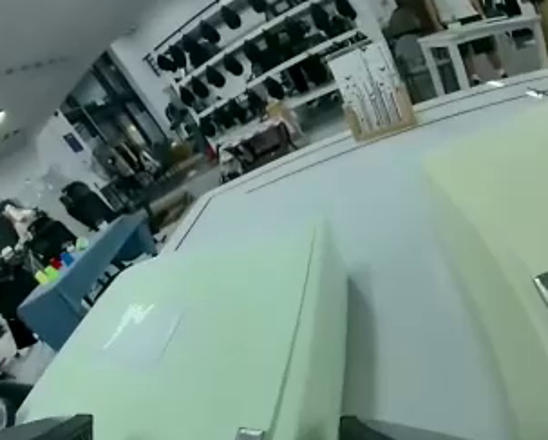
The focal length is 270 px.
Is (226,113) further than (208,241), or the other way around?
(226,113)

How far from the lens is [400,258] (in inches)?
8.66

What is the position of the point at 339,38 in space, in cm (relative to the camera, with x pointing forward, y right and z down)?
(253.7, 66.1, -172.5)

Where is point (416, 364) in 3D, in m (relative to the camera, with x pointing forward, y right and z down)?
(0.141, 0.087, 0.079)

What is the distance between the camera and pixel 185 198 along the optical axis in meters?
4.163

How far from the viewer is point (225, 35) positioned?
8.601ft

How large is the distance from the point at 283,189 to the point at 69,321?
135.0 centimetres

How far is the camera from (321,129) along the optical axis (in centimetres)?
329.5

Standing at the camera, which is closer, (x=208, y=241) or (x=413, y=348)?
(x=413, y=348)

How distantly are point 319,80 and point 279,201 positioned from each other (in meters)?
2.807

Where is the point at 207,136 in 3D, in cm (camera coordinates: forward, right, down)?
(315.7, -74.6, -98.8)

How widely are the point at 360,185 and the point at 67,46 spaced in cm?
430.9

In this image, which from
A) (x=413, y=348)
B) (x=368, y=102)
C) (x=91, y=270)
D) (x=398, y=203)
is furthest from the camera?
(x=91, y=270)

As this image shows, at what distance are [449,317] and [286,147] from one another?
249.9 cm

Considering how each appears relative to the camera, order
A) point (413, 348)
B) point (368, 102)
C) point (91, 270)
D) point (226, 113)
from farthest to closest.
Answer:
point (226, 113) → point (91, 270) → point (368, 102) → point (413, 348)

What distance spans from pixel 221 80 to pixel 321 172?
2.859m

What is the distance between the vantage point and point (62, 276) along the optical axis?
1.090 meters

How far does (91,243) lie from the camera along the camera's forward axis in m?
1.414

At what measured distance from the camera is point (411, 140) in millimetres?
391

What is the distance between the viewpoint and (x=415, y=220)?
252 millimetres

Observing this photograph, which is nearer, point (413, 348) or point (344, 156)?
point (413, 348)

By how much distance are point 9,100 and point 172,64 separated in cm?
233.0

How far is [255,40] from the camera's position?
2.621 metres
